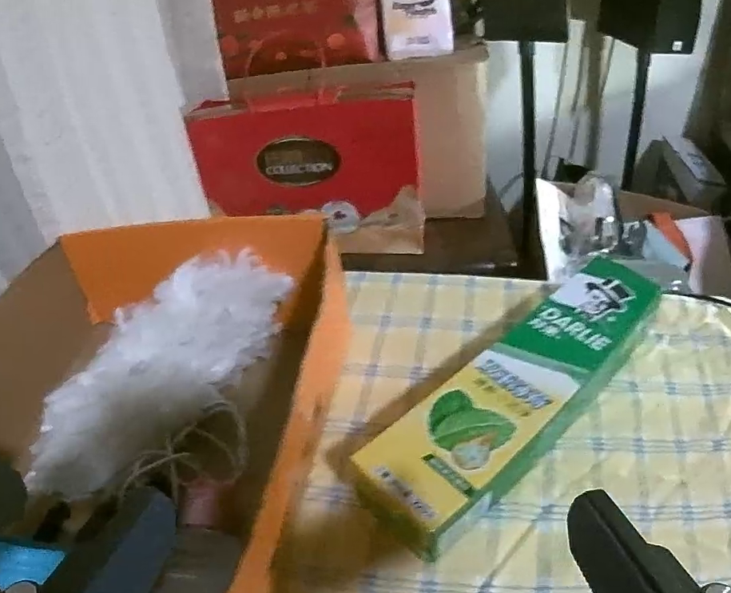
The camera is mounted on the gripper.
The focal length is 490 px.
> What's the distance from my viewpoint to pixel <535, 513>, in inches?
9.1 in.
> Find which of pixel <3, 562> and pixel <399, 415> lies farther from the camera.
Pixel <399, 415>.
> Tell me if pixel <557, 249> is farther away than pixel <252, 475>. Answer yes or no.
Yes.
> Depth reading at pixel <244, 461>, in inches?
10.4 in.
> what is distance between pixel <305, 82> and pixel <557, 249>
(in inches)
16.4 in.
